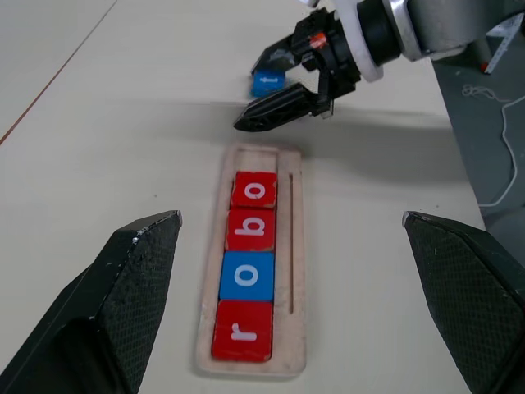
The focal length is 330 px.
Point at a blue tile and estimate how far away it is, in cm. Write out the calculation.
Position in the image: (247, 278)
Edges: (222, 275), (273, 276)
Apparent size = √((273 - 222)² + (276 - 275)²) = 51 px
True size ≈ 3.0 cm
Depth = focal length × true size / apparent size = 330 × 3.0 / 51 = 19.4 cm
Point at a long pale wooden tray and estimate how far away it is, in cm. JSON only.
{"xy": [287, 361], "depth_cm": 16.8}
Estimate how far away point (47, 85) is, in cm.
28.7
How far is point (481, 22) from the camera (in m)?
0.181
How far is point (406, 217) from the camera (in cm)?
10.0
